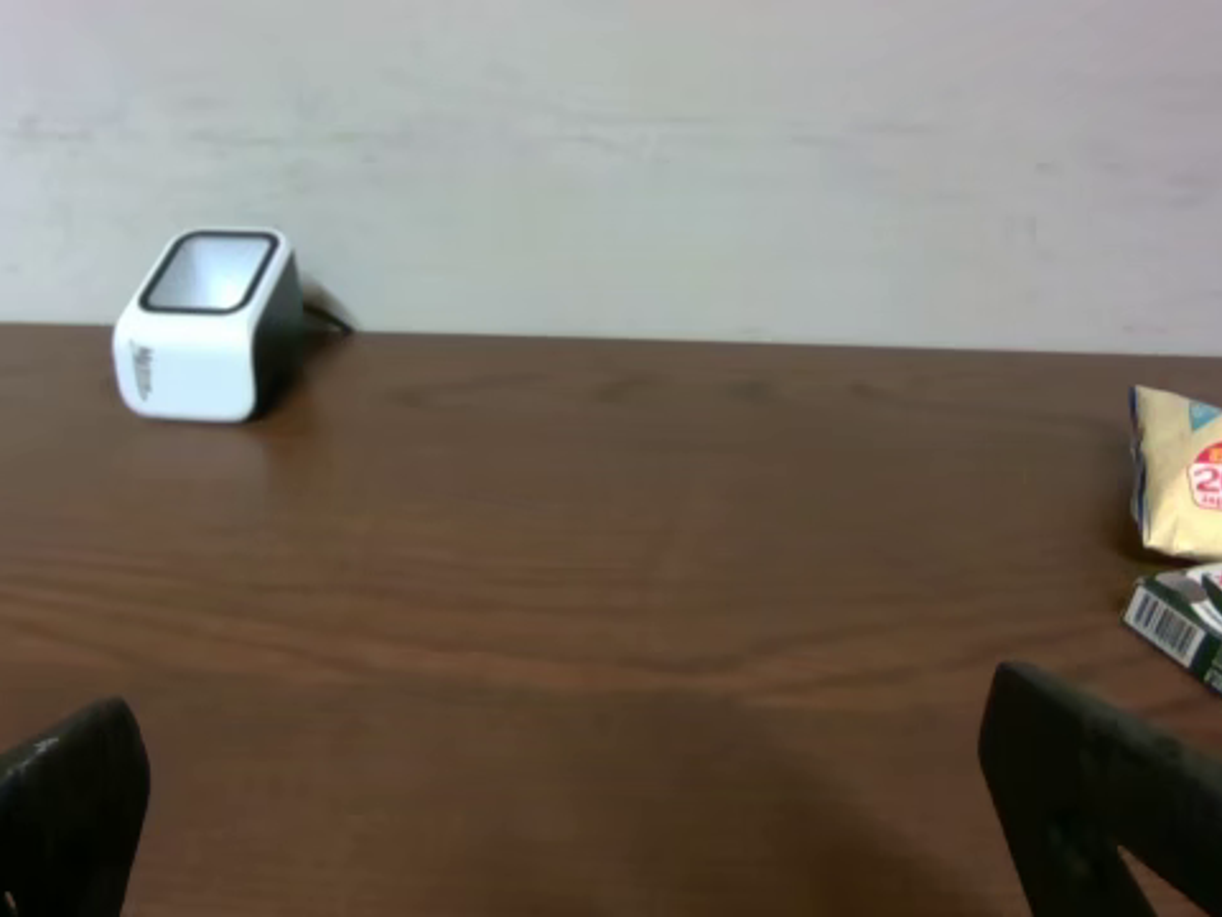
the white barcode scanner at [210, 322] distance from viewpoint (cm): 48.4
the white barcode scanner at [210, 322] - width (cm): 11.6
